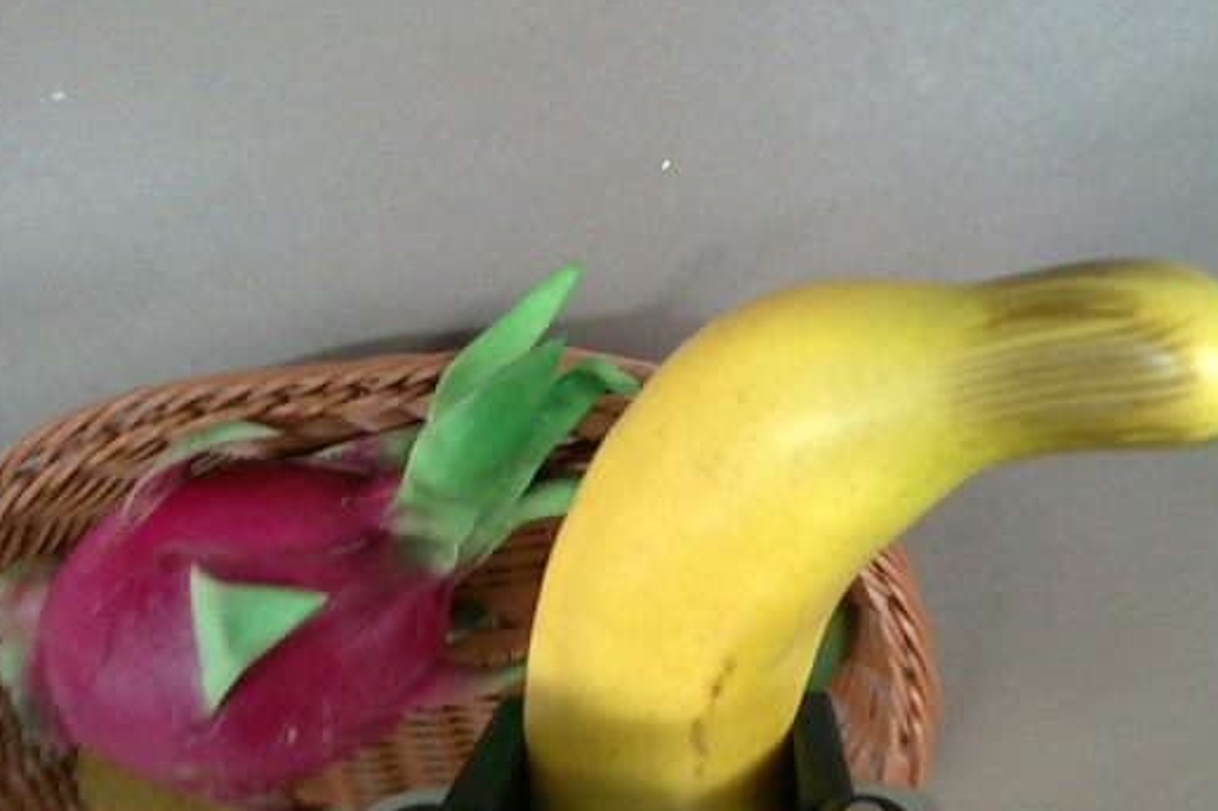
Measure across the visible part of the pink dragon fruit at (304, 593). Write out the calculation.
Physical size ≈ 17.9 cm
Endpoints: (93, 748), (614, 367)
Size in the image = √((614 - 93)² + (748 - 367)²) = 645 px
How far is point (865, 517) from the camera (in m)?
0.114
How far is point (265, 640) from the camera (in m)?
0.224
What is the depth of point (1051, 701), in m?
0.380
